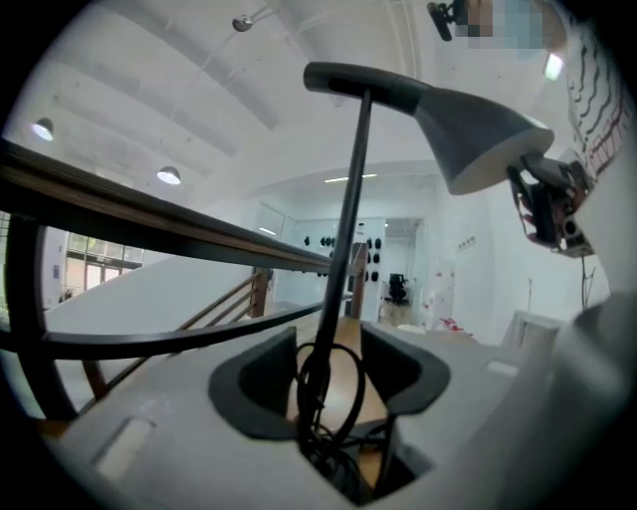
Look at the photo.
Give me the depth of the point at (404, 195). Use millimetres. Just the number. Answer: 3535
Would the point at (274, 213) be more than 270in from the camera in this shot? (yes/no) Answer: no
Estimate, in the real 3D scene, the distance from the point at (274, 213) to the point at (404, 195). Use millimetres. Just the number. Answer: 3570
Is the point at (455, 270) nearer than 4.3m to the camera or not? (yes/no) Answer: yes
